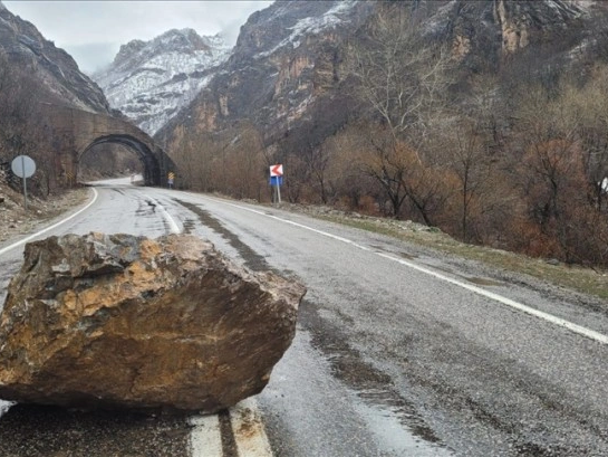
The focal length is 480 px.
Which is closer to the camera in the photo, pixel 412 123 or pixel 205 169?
pixel 412 123

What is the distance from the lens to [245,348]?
2.79 m

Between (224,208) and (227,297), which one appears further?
(224,208)

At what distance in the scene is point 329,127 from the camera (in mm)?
60196

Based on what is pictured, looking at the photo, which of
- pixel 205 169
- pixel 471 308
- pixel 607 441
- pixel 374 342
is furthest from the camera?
pixel 205 169

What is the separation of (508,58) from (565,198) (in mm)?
48516

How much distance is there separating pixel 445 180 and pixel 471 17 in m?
64.9

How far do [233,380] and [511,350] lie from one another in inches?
86.3

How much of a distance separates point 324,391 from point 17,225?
48.5ft

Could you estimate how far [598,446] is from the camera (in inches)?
95.3

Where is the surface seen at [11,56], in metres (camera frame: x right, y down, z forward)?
(-45.13, -26.53, 71.78)

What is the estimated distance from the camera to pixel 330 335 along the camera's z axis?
13.3ft

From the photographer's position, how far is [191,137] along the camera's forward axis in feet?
205

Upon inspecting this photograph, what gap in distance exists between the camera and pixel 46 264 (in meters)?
2.66

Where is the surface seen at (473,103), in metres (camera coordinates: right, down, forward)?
(15.94, -11.78, 45.71)

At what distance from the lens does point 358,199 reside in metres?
30.6

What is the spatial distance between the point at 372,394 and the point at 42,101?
60166mm

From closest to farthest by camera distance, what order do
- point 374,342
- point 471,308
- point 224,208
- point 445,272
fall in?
1. point 374,342
2. point 471,308
3. point 445,272
4. point 224,208

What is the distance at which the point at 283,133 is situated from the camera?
7986 cm

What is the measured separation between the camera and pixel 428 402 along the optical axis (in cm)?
285

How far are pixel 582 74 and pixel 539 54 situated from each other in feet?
58.5

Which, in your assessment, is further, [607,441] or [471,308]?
[471,308]

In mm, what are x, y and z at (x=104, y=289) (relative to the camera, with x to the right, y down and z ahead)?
(-1077, 330, 2528)
